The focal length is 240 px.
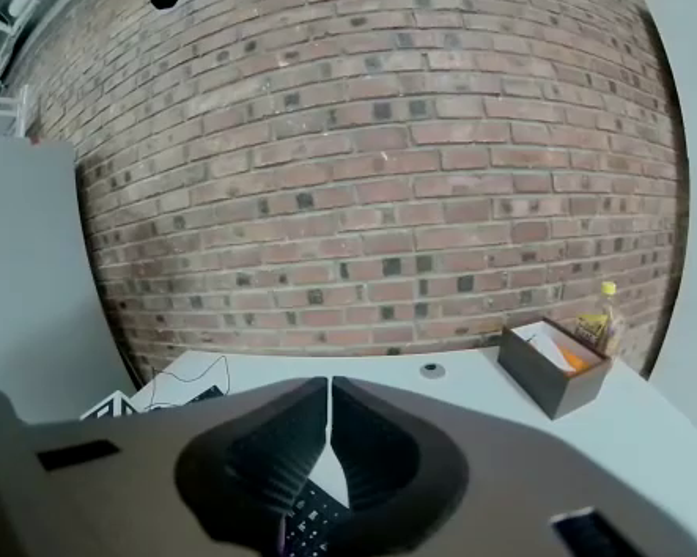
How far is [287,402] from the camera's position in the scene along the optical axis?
8.3 cm

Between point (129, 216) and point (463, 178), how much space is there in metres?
0.928

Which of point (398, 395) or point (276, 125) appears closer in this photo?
point (398, 395)

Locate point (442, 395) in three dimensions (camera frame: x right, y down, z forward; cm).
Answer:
(19.1, 23.8, 44.3)

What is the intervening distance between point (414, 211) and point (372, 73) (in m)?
0.327

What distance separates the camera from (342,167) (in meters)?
0.485

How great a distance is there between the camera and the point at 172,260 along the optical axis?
577mm

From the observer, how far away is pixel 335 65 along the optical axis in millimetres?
412

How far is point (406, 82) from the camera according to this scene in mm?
417

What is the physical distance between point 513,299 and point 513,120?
44.1cm

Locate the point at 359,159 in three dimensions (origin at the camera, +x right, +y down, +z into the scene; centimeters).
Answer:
(2.6, -25.7, 47.8)

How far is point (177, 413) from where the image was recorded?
63mm

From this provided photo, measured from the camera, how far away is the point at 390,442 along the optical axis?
0.071 metres

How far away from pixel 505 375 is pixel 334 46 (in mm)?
829

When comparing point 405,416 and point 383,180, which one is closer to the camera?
point 405,416

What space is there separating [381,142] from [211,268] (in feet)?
1.728

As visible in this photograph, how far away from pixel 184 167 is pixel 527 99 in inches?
34.47

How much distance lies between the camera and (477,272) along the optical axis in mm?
539

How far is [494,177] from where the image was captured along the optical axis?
469 millimetres

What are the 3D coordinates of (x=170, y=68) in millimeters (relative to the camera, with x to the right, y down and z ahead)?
(-487, -574, 408)

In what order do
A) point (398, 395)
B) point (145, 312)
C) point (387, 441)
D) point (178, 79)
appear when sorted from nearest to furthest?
point (387, 441)
point (398, 395)
point (178, 79)
point (145, 312)

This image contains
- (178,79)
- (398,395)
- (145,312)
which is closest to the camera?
(398,395)

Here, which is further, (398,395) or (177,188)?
(177,188)
